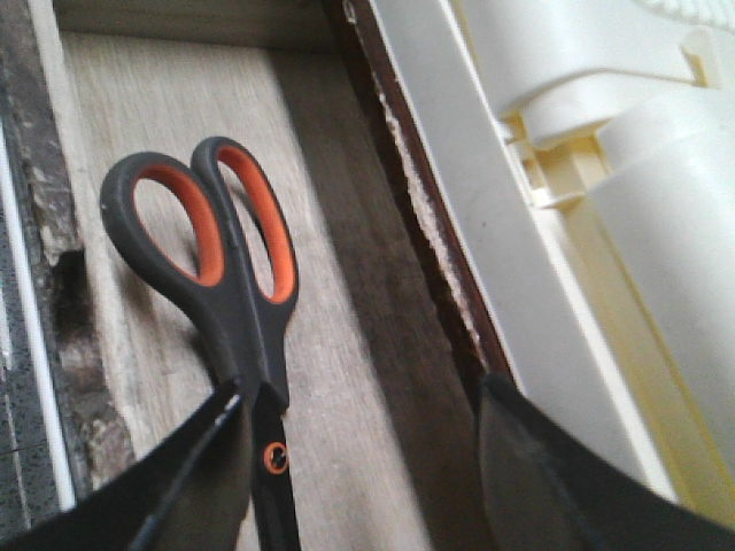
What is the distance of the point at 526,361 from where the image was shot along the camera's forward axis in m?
0.155

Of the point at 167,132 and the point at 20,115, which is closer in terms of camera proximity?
the point at 20,115

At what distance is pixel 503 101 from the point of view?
0.497 feet

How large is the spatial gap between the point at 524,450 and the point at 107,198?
13.9cm

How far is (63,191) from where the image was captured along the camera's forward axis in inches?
5.41

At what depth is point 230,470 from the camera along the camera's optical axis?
80 mm

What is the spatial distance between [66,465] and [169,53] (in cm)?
18.8

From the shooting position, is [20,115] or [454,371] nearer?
[20,115]

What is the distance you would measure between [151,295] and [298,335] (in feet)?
0.189

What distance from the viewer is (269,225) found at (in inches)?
8.84

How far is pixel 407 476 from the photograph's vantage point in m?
0.221

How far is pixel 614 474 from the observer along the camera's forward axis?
0.071 metres

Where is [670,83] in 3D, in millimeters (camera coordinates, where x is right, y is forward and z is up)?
(87, 166, 53)

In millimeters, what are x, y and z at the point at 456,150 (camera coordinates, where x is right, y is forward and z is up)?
(25, 164, 33)

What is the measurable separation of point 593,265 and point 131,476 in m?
0.115

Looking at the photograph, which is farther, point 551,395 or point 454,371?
point 454,371

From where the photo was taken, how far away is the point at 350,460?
21.5 centimetres
